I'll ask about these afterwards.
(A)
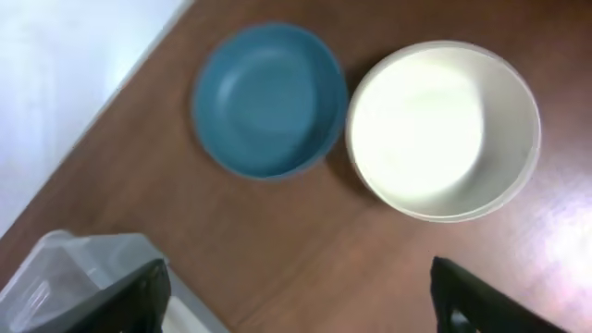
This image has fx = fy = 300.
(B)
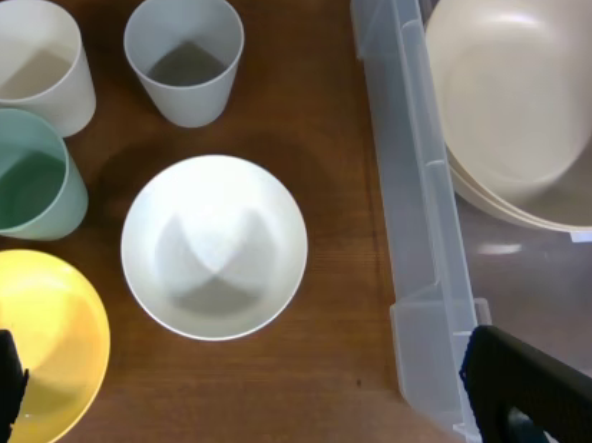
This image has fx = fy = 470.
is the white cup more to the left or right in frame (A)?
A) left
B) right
B)
